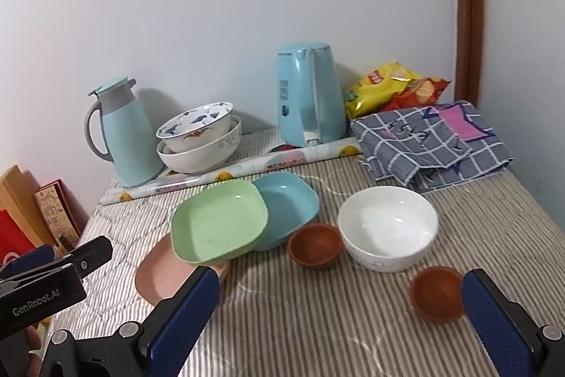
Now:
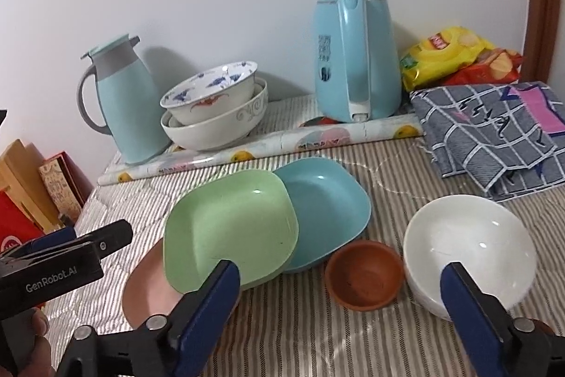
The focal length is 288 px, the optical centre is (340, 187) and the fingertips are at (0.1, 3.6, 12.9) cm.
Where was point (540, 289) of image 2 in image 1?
[456, 251]
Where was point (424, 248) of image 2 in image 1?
[357, 225]
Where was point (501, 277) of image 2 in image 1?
[413, 240]
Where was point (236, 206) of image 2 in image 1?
[223, 207]
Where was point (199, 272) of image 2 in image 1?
[197, 255]
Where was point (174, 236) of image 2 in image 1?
[179, 229]
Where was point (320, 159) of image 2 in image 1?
[283, 174]
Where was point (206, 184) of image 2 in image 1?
[198, 195]
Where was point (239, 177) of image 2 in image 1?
[225, 187]
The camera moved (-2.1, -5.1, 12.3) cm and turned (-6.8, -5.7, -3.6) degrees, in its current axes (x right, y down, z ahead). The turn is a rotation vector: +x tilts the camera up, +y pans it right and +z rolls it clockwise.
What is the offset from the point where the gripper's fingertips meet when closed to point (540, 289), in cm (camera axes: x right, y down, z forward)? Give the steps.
In image 1: (456, 251)
Lens distortion: too large to triangulate
Estimated depth: about 23.6 cm
Right of the camera: about 21.2 cm
Down from the camera: about 10.8 cm
From the fingertips = (right, down, depth) - fingertips = (21.2, 10.8, 23.6) - (0.1, 3.6, 12.9) = (21.1, 7.2, 10.7) cm
If I closed now, would that point be between the fingertips? no
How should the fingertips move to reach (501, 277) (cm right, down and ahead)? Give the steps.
In image 1: (413, 240)
Lens distortion: too large to triangulate
Estimated depth: about 22.8 cm
Right of the camera: about 14.9 cm
Down from the camera: about 8.4 cm
From the fingertips = (right, down, depth) - fingertips = (14.9, 8.4, 22.8) - (0.1, 3.6, 12.9) = (14.8, 4.8, 9.9) cm
If I closed now, would that point be between the fingertips? no
